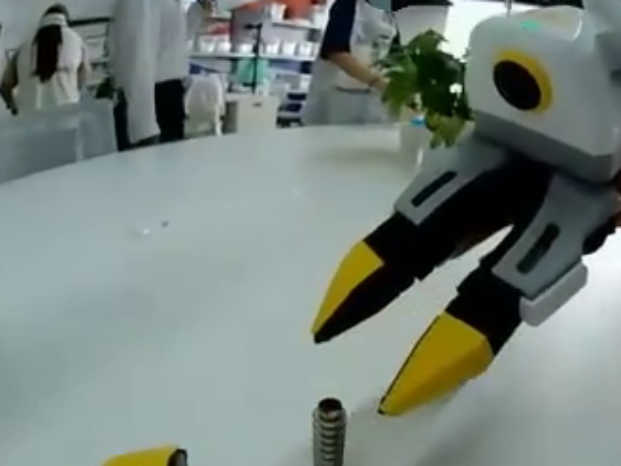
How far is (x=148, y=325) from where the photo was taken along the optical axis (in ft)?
1.031

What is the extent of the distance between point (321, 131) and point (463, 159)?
123.9 cm

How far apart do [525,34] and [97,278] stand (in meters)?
0.422

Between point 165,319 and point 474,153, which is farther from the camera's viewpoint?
point 165,319

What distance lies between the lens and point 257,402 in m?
0.239

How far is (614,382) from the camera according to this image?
0.232 meters

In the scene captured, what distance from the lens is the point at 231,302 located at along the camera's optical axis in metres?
0.350

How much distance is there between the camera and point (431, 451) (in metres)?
0.197

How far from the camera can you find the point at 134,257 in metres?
0.430

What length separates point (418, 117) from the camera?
0.890 meters

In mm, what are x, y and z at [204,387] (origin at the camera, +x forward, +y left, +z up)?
(250, 76, -100)

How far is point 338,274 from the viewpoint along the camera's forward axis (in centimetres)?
18.4

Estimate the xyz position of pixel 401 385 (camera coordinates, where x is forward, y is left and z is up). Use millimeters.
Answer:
(141, -33, -58)

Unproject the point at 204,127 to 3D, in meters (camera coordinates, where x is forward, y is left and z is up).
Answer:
(2.801, 0.800, 0.765)

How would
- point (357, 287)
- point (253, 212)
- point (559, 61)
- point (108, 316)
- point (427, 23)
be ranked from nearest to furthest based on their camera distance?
point (559, 61) < point (357, 287) < point (108, 316) < point (253, 212) < point (427, 23)

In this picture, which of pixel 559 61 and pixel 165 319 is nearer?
pixel 559 61

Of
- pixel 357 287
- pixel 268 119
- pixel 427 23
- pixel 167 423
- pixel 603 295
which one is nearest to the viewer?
pixel 357 287

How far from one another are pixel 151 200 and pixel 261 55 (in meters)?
3.972

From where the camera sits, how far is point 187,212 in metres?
0.568

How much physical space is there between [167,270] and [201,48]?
512.5 centimetres

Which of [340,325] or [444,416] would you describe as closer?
[340,325]

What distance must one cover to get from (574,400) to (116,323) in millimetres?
373
